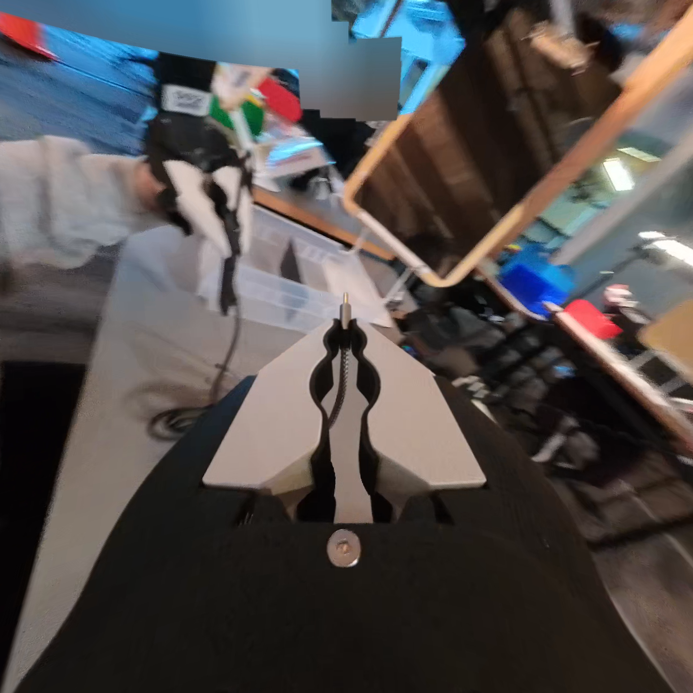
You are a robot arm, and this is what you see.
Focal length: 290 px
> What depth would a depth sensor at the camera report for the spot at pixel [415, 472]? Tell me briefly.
Maybe 0.2 ft.
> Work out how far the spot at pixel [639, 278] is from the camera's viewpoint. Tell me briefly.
The depth is 9.8 ft.
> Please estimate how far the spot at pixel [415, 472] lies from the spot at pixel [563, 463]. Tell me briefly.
They're about 9.2 ft apart.
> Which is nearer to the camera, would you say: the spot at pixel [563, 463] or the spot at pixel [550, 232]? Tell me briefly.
The spot at pixel [563, 463], it seems.
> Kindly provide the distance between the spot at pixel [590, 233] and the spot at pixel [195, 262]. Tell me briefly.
Somewhere around 14.2 ft.
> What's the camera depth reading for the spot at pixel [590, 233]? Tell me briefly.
The spot at pixel [590, 233] sits about 11.0 ft away.
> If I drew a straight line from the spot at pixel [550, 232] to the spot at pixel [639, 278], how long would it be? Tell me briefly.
Best guess: 4.1 ft.
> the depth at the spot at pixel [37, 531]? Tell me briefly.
I'd estimate 1.0 ft.
